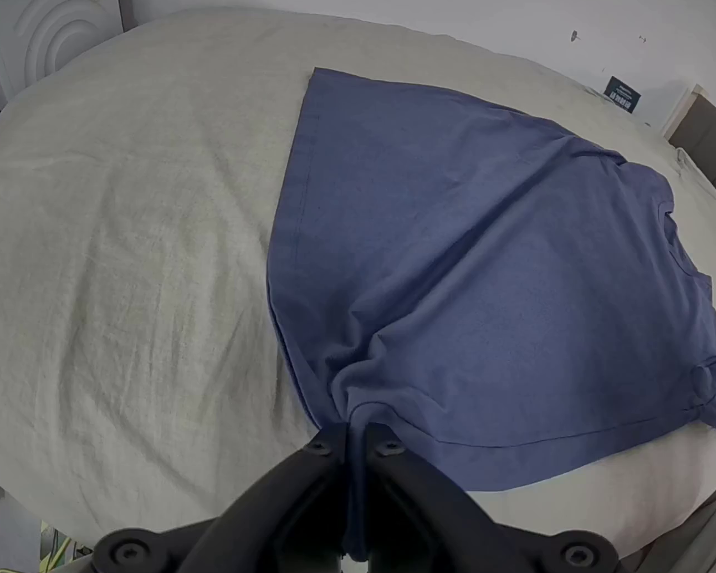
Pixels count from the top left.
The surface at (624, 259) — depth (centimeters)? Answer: 28.0 centimeters
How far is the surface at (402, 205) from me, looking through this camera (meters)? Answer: 0.259 meters
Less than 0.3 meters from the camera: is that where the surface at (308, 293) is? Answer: Yes
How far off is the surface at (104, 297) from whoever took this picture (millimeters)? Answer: 177 millimeters
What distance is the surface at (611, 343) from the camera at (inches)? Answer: 8.7 inches
